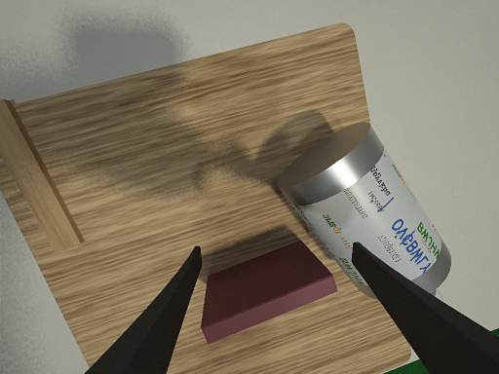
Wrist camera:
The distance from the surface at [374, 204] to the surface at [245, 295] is 10 centimeters.
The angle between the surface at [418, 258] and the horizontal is 1 deg.
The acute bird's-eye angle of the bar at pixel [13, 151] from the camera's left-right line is 70 deg.
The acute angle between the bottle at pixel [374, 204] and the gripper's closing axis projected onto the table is 53 deg.
